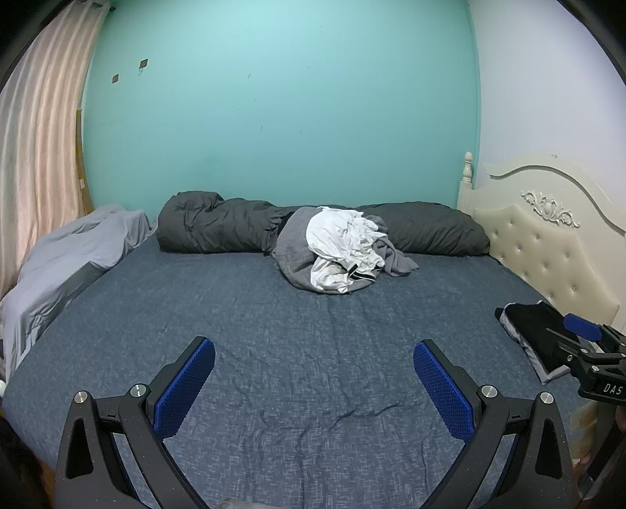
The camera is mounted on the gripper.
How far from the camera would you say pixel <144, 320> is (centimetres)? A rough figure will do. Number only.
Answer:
60
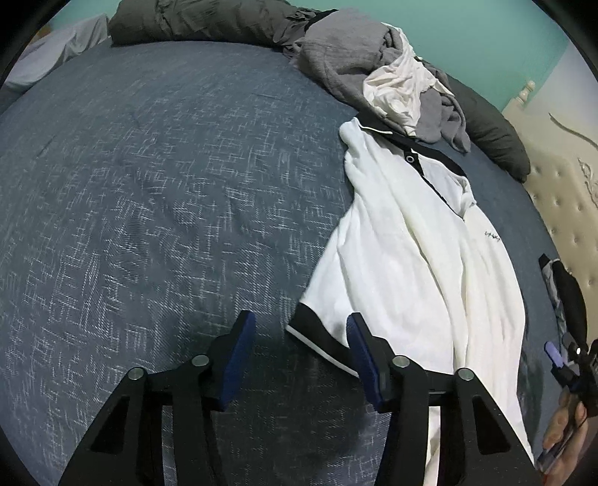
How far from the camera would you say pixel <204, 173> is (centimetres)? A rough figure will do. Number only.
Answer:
17
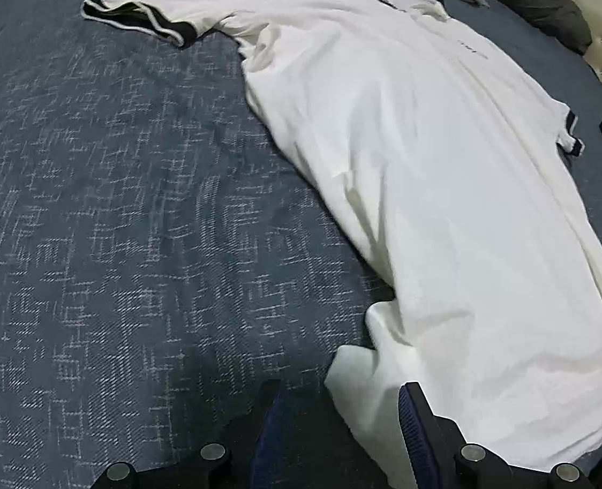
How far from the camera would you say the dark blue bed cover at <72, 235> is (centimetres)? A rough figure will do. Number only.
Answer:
15
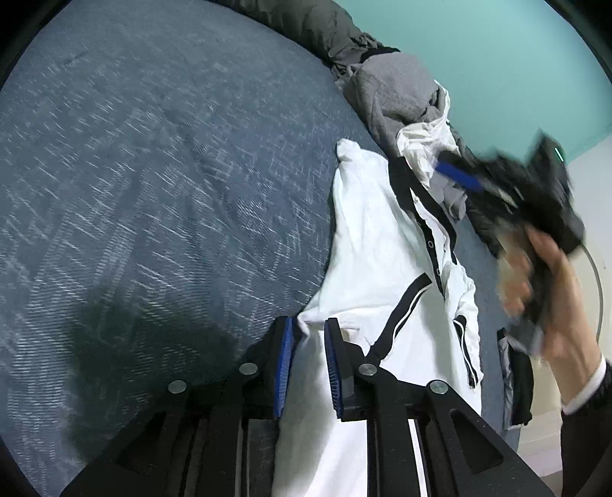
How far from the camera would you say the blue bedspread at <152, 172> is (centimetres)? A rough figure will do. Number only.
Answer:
10
